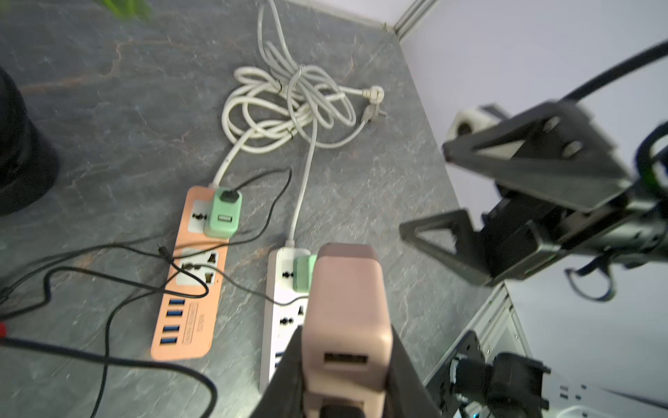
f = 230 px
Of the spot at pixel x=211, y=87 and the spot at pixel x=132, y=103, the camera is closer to the spot at pixel x=132, y=103.
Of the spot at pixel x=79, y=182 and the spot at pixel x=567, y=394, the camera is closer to the spot at pixel x=79, y=182.
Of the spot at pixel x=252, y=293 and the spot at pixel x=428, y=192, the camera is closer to the spot at pixel x=252, y=293.
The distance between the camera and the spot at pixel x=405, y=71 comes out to sixty-three centimetres.
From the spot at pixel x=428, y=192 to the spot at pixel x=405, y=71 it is thirty-two centimetres.
